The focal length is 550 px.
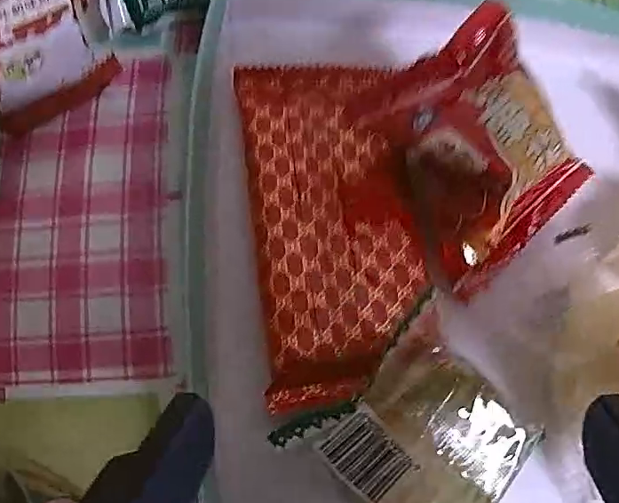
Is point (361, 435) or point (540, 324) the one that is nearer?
point (361, 435)

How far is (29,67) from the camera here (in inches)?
6.62

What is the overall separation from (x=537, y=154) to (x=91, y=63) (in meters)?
0.154

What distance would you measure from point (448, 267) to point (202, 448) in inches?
4.04

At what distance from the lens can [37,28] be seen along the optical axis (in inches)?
6.88

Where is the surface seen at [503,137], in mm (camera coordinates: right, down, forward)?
(56, -33, 148)

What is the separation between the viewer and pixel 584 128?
21.5cm

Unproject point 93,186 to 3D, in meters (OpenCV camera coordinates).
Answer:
(-0.078, -0.023, 0.185)

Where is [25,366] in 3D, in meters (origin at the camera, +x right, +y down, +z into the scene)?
(-0.097, 0.037, 0.163)

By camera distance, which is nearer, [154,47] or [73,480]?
[73,480]

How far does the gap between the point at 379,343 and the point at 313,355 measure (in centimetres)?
2.0

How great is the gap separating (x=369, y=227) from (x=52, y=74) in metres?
0.124

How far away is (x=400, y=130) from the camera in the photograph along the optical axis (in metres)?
0.157

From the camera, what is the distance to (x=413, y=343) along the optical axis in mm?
147

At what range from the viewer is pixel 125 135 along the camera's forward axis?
0.632 feet

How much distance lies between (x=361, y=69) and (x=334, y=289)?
89 mm

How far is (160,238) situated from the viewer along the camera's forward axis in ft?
0.598

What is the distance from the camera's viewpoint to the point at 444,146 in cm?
15.3

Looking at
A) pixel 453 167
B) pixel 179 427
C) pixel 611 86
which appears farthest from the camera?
pixel 611 86

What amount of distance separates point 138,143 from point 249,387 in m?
0.096

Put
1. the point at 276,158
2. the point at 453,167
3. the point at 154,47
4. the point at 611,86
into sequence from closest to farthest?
the point at 453,167, the point at 276,158, the point at 154,47, the point at 611,86

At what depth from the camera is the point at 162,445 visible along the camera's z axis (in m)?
0.093
